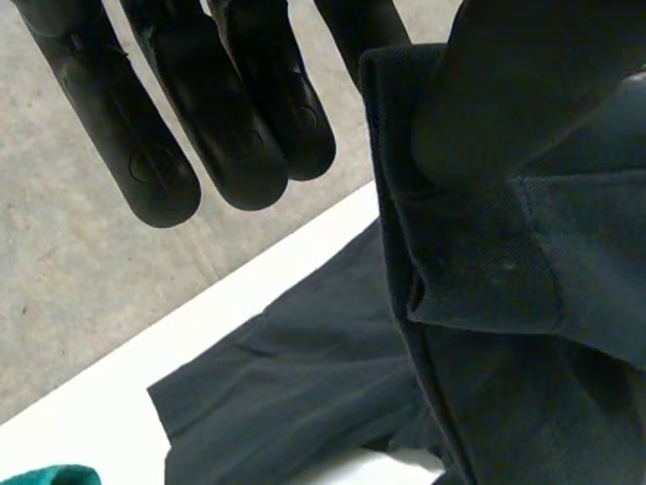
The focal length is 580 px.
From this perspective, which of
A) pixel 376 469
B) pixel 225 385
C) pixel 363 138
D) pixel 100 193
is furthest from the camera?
pixel 363 138

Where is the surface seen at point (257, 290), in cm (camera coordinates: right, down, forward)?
(-7.4, 5.4, 66.1)

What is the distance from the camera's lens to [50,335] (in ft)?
2.240

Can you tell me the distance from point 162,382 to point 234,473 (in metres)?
0.202

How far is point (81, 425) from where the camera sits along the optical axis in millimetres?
559

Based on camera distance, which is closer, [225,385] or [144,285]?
[225,385]

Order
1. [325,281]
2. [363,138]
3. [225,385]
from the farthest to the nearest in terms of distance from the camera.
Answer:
[363,138] → [325,281] → [225,385]

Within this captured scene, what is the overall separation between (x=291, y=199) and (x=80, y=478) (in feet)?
1.566

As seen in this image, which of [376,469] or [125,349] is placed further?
[125,349]

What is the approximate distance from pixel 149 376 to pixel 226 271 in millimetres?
214

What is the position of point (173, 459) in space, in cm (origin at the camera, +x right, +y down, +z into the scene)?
(-10.4, 15.0, 40.6)

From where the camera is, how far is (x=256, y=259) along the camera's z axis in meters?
0.782

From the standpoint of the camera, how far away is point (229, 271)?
30.49 inches

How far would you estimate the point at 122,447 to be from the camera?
481mm

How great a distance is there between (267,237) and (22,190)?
1.011 feet

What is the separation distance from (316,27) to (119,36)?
26.6 centimetres

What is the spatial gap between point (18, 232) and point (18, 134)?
0.368 feet

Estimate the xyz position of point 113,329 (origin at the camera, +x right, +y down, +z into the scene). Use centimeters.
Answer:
(-25.8, 10.8, 71.4)

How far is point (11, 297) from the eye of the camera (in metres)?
0.658

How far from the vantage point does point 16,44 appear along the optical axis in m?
0.630

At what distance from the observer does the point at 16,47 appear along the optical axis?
630 mm

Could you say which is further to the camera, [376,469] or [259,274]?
[259,274]

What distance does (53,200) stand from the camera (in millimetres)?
667
